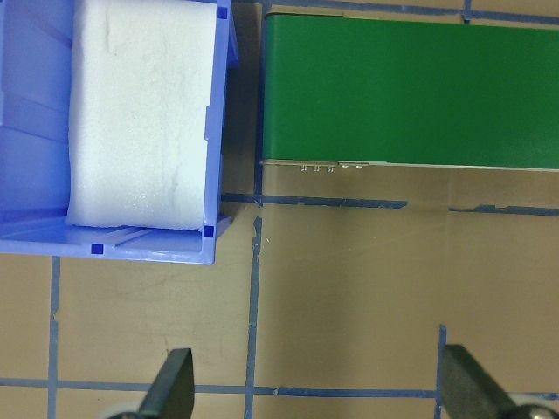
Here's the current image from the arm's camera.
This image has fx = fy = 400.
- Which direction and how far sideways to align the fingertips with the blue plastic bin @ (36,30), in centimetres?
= 24.9 to the left
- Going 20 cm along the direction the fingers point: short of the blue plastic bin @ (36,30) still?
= yes
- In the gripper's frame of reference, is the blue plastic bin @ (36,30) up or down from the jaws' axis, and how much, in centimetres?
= 20.3 up
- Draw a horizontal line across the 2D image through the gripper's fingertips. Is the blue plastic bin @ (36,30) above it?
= yes
